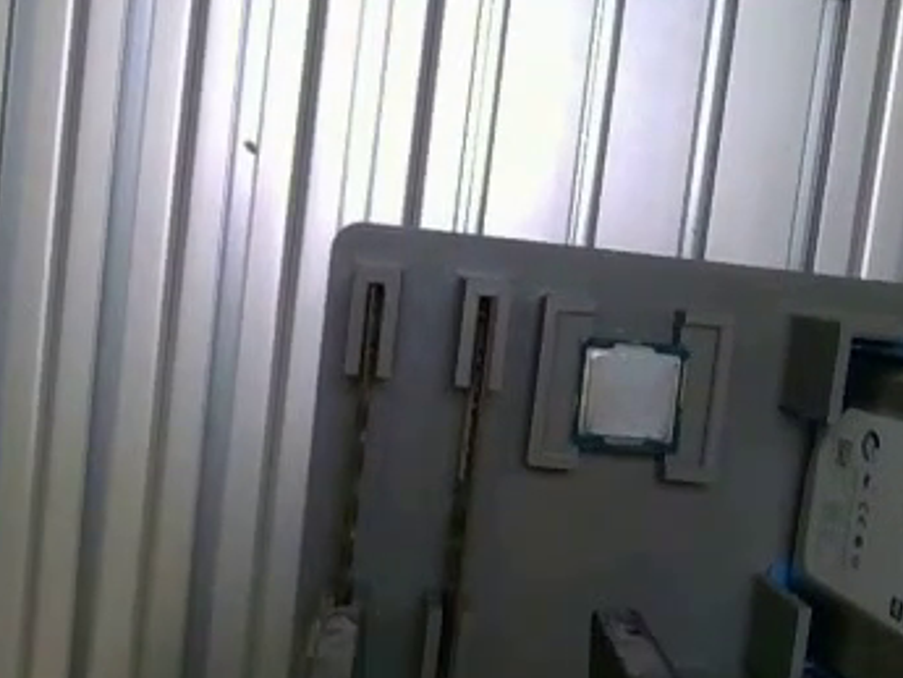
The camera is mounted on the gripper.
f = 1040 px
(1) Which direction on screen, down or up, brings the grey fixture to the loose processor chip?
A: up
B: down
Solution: A
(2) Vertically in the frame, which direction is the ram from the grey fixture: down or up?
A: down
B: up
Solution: B
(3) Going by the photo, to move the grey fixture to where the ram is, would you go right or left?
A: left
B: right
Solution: A
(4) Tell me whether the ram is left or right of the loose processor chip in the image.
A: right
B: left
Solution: B
